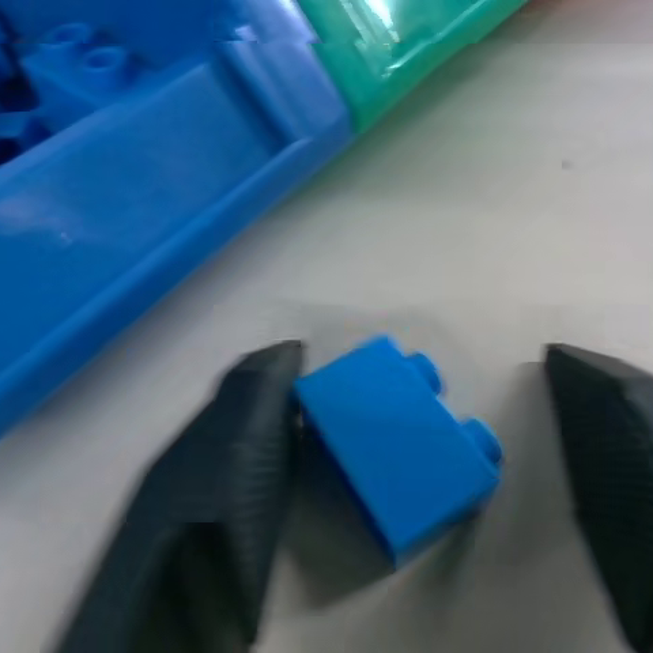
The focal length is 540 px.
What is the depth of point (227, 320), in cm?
11.5
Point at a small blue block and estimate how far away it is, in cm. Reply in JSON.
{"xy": [419, 468], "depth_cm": 8.4}
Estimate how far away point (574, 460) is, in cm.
9.1
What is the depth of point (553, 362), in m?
0.107
